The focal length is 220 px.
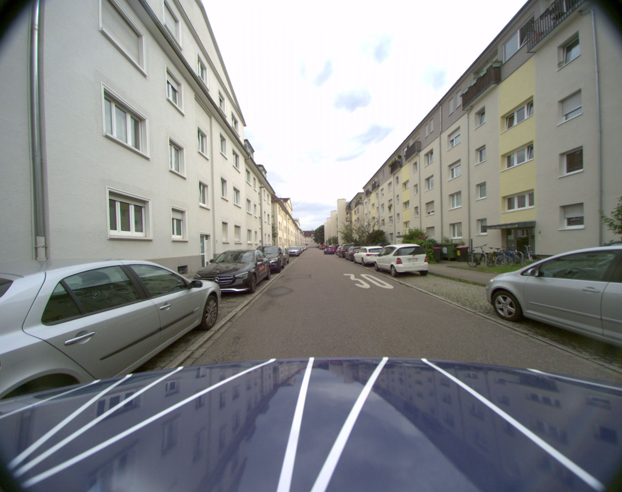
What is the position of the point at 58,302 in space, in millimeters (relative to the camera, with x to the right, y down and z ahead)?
(-2249, 478, 1933)

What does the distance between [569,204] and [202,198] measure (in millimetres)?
19765

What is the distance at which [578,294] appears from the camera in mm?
3256

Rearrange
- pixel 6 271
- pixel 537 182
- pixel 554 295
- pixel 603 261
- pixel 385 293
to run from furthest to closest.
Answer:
pixel 537 182, pixel 385 293, pixel 6 271, pixel 554 295, pixel 603 261

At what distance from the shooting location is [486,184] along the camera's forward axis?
1649cm

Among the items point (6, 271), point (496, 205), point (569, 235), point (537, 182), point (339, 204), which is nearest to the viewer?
point (6, 271)

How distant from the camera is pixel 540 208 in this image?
12.4 m

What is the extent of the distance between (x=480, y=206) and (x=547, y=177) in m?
4.85

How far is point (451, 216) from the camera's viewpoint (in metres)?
20.2

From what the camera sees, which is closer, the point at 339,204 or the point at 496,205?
the point at 496,205

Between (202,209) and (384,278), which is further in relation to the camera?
(202,209)

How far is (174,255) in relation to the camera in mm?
9805

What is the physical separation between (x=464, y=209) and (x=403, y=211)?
12.3 metres

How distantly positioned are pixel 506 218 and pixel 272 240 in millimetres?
27967

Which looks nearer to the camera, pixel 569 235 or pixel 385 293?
pixel 385 293

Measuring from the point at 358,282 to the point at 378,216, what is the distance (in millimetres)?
35064

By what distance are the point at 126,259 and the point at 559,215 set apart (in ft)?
64.6

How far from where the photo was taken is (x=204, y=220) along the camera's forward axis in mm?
12746

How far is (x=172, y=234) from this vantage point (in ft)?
32.8

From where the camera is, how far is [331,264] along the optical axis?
18823 mm

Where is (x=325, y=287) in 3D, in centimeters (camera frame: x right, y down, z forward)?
(52, 155, 872)

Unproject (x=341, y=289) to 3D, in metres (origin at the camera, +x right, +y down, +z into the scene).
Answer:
(1.09, 1.55, 8.20)

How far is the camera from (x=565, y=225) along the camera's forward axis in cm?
1137
